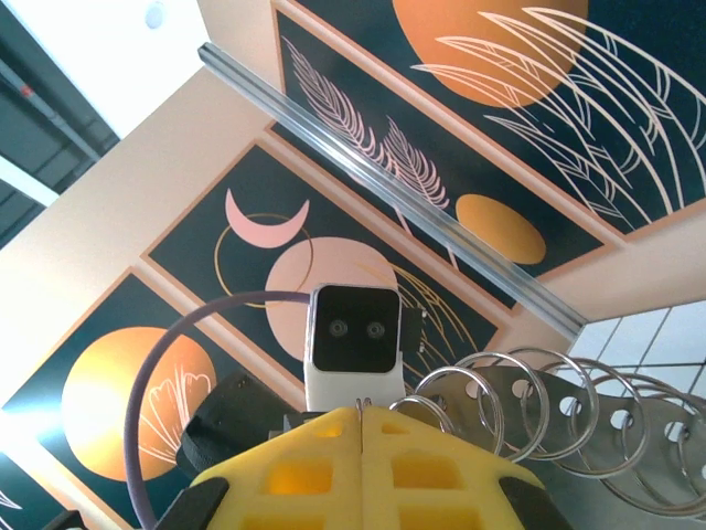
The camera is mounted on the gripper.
which farther the point at <287, 208> or the point at <53, 152> ... The point at <53, 152>.
which farther the point at <159, 40> or the point at <224, 110> ... The point at <159, 40>.
which farther the point at <17, 154> or the point at <205, 264> ... The point at <17, 154>.
depth reading for the point at <55, 93> ... 271 cm.
Distance (the point at <17, 154>, the point at <287, 208>) ... 289 cm.
Distance (the point at <55, 93>, the point at <205, 264>) ... 270 cm.
